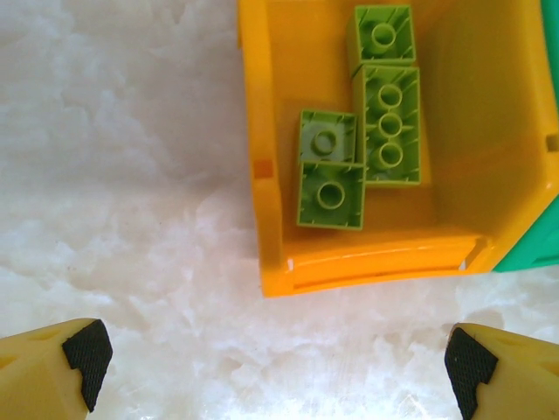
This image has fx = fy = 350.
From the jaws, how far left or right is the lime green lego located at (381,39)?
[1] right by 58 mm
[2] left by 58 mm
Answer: [1] right by 58 mm
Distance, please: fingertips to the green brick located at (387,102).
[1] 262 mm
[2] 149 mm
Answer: [2] 149 mm
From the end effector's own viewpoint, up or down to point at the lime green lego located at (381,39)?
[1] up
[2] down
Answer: [1] up
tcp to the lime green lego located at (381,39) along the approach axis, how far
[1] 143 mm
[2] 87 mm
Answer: [1] 143 mm
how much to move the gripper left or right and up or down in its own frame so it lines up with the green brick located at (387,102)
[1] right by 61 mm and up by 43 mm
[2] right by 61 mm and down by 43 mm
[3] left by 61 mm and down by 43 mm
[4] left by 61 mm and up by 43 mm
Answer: [1] right by 61 mm and up by 43 mm
